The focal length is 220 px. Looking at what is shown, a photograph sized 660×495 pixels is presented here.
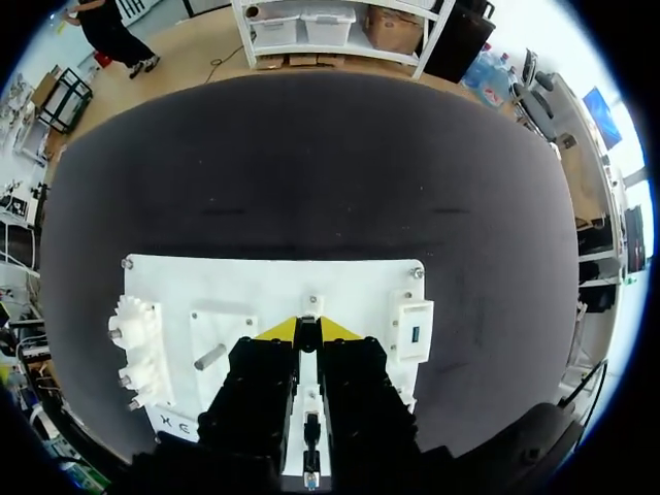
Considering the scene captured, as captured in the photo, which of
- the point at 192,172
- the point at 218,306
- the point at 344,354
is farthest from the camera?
the point at 192,172

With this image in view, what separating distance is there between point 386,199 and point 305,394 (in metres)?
0.185

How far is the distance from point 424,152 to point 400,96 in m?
0.082

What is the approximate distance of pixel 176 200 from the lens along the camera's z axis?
182 millimetres

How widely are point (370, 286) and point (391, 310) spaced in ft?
0.089

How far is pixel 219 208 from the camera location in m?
0.182

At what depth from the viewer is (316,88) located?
0.203 metres

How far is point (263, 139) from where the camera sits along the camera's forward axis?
19.2 centimetres

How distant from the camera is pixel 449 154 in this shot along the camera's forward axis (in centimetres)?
19.5

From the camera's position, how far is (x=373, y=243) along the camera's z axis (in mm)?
180

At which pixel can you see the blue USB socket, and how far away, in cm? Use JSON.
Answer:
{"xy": [415, 334], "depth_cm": 14.3}

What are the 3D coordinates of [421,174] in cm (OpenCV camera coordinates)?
(10.1, -6.5, 19.0)

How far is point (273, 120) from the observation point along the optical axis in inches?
7.69

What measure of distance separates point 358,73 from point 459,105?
14.5 cm

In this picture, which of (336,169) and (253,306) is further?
(336,169)

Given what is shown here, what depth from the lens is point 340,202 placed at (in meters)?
0.184

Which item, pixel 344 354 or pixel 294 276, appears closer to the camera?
pixel 344 354

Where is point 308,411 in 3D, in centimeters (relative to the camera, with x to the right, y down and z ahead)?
(-0.8, 14.9, 14.7)
